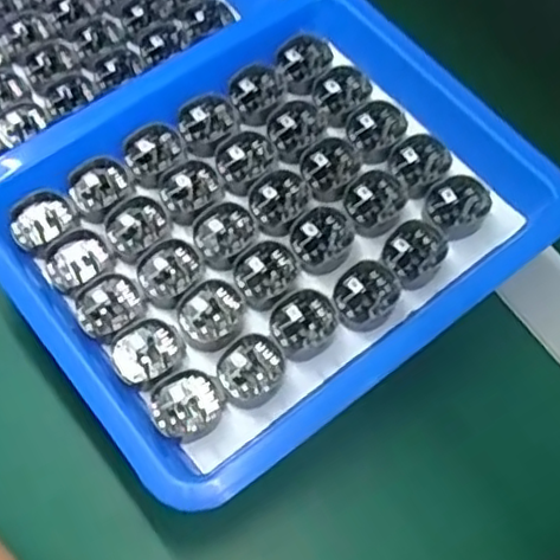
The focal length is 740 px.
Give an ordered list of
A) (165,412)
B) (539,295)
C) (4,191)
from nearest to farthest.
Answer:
(165,412) → (4,191) → (539,295)

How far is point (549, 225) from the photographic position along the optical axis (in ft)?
1.026

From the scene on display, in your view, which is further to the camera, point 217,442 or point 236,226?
point 236,226

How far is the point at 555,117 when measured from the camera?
133.2cm

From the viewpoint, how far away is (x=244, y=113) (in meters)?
0.348

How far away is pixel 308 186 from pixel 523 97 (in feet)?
3.649

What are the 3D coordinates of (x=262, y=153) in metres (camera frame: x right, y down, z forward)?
(-0.008, -0.057, 0.338)

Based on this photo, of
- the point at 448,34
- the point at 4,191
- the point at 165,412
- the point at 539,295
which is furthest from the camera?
the point at 448,34

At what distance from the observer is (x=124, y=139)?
33.3 cm

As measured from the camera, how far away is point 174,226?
1.050 ft

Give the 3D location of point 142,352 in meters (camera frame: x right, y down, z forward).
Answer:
(-0.055, 0.029, 0.292)

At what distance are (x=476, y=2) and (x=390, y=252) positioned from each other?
5.619 ft

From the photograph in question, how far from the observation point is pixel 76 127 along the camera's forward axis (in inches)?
12.84

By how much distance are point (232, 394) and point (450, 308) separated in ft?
0.300

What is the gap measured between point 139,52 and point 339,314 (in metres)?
0.193

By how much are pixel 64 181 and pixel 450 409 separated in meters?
0.197

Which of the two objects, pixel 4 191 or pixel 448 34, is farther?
pixel 448 34

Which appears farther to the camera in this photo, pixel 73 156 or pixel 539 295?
pixel 539 295

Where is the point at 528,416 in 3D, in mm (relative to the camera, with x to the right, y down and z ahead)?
(107, 59, 322)

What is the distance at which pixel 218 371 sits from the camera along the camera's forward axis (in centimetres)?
29.0

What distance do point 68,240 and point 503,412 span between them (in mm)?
202

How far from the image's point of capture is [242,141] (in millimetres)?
341

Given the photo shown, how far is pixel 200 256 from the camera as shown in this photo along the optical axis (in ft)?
1.028
